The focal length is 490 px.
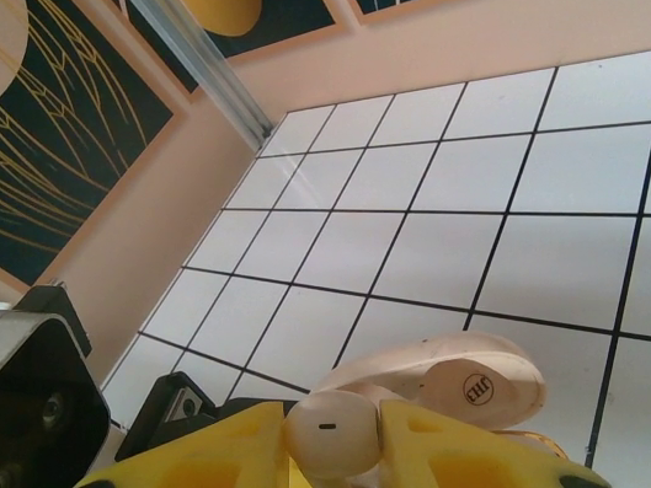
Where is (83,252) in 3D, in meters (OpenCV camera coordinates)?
(-0.314, 0.011, 0.624)

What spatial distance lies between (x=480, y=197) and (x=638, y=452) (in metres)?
0.244

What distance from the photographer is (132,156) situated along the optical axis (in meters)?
0.670

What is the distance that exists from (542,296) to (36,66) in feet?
1.988

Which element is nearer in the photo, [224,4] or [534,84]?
[534,84]

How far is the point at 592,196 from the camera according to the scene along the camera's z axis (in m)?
0.389

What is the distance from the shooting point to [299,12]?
0.605m

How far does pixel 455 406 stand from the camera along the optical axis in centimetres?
10.5

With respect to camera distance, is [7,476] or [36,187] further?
[36,187]

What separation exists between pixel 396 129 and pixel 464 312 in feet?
0.925

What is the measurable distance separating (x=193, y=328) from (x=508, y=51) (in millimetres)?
461

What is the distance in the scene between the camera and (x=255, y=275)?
0.552 meters

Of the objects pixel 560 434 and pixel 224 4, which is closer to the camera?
pixel 560 434

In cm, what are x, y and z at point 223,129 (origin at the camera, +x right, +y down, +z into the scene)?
(-16.4, -18.3, 78.1)

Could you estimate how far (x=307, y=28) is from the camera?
2.032 feet

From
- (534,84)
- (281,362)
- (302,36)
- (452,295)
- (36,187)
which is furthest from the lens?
(302,36)

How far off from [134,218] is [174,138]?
13.4 centimetres

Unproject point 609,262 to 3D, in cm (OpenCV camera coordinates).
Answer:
(20.4, 1.3, 34.7)

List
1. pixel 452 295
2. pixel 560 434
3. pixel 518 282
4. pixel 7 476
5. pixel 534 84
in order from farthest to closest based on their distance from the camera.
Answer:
pixel 534 84
pixel 452 295
pixel 518 282
pixel 560 434
pixel 7 476

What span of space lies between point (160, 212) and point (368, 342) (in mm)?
420

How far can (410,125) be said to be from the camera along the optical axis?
0.578m

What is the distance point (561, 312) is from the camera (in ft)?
1.124

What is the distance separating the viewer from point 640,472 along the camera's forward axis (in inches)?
10.36
